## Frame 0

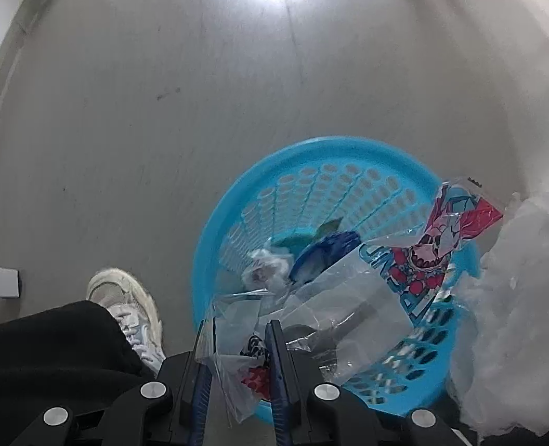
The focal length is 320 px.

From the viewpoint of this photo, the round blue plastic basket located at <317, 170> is 33.1 cm away.
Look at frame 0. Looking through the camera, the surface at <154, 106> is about 54.7 cm away.
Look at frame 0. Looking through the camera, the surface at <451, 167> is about 59.1 cm away.
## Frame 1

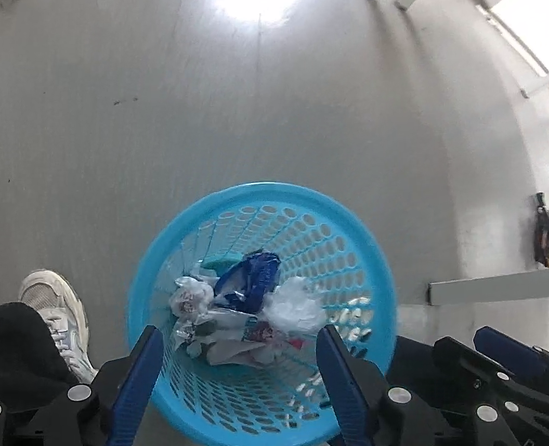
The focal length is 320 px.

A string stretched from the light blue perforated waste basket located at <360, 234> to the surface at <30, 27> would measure 84.3 cm.
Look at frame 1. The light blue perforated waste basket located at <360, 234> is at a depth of 33.8 cm.
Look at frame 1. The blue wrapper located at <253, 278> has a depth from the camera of 44.0 cm.
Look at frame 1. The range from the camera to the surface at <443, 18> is 112.0 cm.
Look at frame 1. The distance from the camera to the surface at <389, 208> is 68.5 cm.
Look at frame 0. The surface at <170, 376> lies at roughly 8.3 cm from the camera.
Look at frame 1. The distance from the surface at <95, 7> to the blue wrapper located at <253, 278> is 74.7 cm.
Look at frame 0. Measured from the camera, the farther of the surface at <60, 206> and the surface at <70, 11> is the surface at <70, 11>.
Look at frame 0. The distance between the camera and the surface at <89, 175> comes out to 50.4 cm.
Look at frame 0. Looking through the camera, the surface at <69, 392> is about 18.9 cm away.
